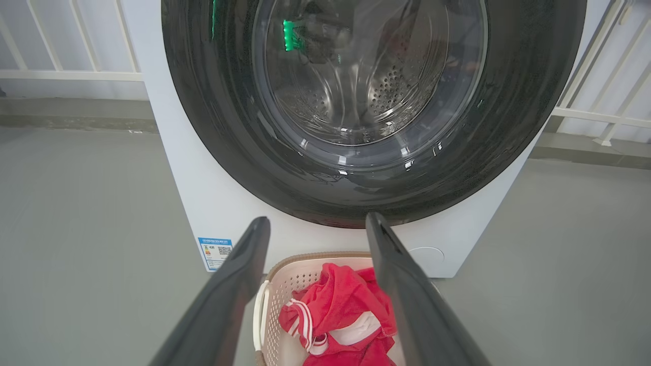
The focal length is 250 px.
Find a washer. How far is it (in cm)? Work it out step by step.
Pixel: (347, 108)
Opposite edges: (161, 138), (536, 138)
Size in pixels = 536 - 161 = 375 px
Physical size: about 50.8 cm
Distance from the camera = focal length * physical size / size in pixels = 250 * 50.8 / 375 = 33.9 cm
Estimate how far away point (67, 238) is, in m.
0.554
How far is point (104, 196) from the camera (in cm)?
68.3
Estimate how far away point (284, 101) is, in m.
0.357
